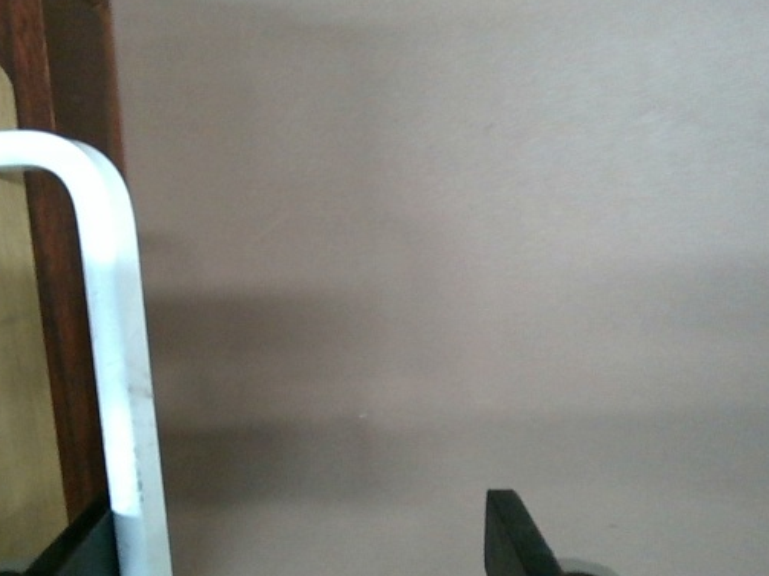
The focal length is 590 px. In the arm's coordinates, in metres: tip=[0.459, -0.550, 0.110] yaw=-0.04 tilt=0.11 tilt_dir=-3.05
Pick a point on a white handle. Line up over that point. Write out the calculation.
White handle: at (94, 182)
Spot straight below the gripper: (354, 405)
Error right in the picture ~ -0.035 m
Error up in the picture ~ 0.091 m
Picture right, in the arm's axes = (cos(yaw), sin(yaw)) = (cos(-0.04), sin(-0.04)) = (0.999, -0.040)
Picture up, in the arm's axes = (-sin(yaw), cos(yaw)) = (0.040, 0.999)
Move = error right * picture right + error up * picture up = -0.035 * (0.999, -0.040) + 0.091 * (0.040, 0.999) = (-0.031, 0.092) m
New position = tip + move = (0.459, -0.550) + (-0.031, 0.092) = (0.428, -0.458) m
Length of the move = sqrt((-0.031)**2 + 0.092**2) = 0.097 m
Already lined up (within 0.02 m)? 0.097 >= 0.02, so no
